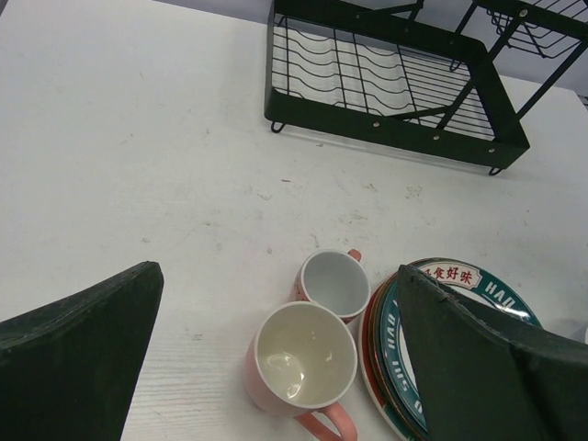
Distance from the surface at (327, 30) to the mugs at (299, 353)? The distance is about 23.3 in.
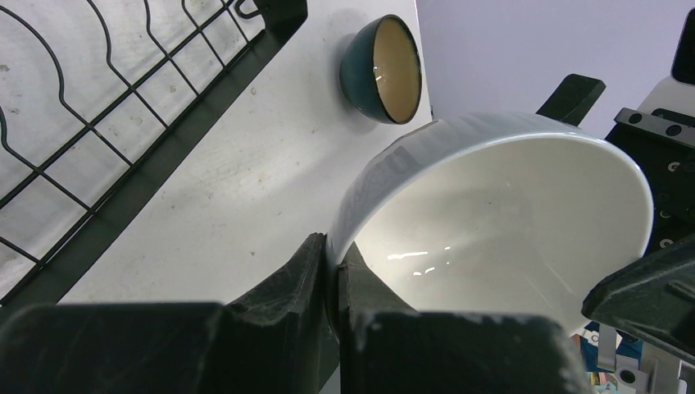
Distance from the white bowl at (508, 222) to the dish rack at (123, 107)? The distance is about 9.9 in.
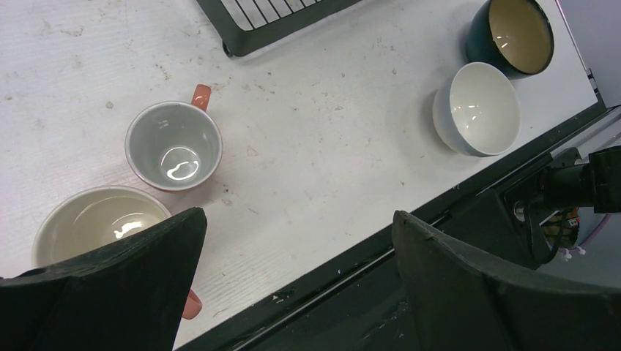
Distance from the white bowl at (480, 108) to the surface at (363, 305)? The distance is about 11.8 in.
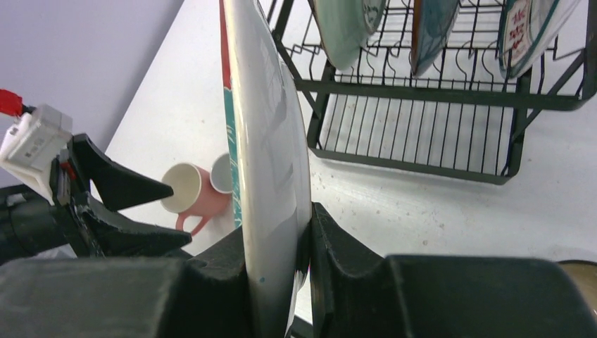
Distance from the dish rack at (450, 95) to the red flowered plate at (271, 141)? The distance is about 8.3 in.
